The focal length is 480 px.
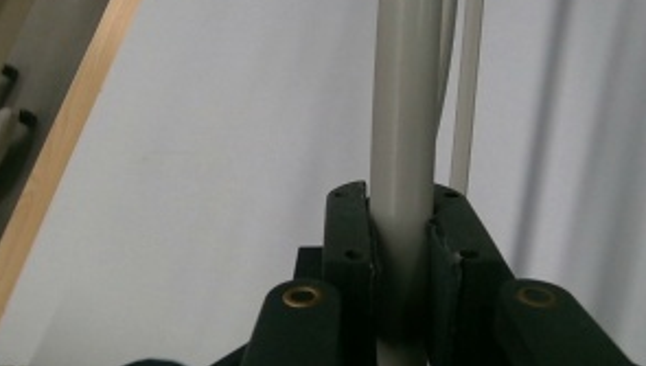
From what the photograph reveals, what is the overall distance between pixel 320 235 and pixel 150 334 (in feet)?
0.443

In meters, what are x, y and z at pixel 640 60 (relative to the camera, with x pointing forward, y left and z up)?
(0.205, -0.142, 0.055)

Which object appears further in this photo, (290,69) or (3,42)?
(3,42)

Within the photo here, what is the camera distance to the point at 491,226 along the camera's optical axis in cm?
21.6

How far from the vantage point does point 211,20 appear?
1.235 feet

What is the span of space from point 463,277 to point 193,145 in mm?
291

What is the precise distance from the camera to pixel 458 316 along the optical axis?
0.076 metres

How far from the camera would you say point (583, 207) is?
0.651 feet

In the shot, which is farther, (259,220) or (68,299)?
(68,299)

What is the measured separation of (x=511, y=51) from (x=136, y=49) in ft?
1.030

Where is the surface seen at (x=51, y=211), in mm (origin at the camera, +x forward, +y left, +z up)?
(403, 225, -24)

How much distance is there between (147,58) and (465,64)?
0.911ft

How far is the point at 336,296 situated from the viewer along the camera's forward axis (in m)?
0.072

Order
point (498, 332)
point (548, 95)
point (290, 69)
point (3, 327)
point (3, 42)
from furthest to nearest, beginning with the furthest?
point (3, 42) > point (3, 327) > point (290, 69) > point (548, 95) > point (498, 332)

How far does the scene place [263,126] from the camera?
311 mm

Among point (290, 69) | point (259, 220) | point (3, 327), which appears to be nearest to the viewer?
point (259, 220)

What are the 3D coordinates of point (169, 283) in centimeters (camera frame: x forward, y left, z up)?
(30.9, 9.8, -6.5)

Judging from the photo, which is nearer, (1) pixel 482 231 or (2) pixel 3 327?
(1) pixel 482 231

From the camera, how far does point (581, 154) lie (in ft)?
0.676

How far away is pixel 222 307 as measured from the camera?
28.1 centimetres

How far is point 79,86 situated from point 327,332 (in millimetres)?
498

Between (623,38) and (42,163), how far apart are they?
1.604 feet

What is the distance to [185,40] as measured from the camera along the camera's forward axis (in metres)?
0.386
